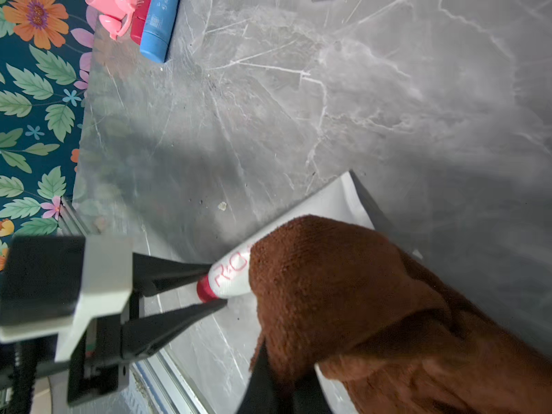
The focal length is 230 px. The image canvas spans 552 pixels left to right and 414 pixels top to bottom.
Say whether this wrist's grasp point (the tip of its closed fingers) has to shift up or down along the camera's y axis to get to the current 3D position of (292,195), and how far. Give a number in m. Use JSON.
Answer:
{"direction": "up", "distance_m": 0.058}

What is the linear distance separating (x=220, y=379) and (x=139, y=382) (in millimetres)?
174

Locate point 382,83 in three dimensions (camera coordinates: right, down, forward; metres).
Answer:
(0.070, -0.076, 0.151)

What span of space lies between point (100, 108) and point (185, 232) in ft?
1.180

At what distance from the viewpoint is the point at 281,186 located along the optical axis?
0.197 metres

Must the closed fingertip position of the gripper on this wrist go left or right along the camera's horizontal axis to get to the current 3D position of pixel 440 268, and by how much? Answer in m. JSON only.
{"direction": "right", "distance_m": 0.093}

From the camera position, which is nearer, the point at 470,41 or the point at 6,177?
the point at 470,41

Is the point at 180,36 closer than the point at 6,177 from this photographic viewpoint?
Yes

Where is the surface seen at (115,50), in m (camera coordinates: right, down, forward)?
(-0.291, -0.265, 0.414)

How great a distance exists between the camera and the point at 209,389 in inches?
9.88

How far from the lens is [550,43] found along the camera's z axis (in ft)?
0.353

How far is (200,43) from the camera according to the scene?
0.265 meters

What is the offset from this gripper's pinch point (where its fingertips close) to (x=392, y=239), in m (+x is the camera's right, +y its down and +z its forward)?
(0.073, -0.030, 0.052)

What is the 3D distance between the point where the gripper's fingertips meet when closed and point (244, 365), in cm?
15.7

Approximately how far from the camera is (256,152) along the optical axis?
0.214 metres

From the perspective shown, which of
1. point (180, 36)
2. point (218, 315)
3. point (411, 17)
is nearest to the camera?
point (411, 17)

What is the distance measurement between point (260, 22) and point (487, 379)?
27.8 centimetres

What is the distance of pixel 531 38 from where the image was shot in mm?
111

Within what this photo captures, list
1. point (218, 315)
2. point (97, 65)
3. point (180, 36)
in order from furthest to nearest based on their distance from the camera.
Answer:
point (97, 65)
point (180, 36)
point (218, 315)

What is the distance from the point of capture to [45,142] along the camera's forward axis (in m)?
0.538

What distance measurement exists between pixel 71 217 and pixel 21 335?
572 mm

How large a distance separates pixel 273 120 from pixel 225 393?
0.254 metres

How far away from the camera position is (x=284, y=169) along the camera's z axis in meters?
0.196

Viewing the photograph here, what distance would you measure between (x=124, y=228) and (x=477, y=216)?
437mm

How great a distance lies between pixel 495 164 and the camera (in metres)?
0.120

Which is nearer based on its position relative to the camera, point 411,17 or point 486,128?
point 486,128

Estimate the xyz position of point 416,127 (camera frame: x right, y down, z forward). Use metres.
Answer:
(0.085, -0.045, 0.140)
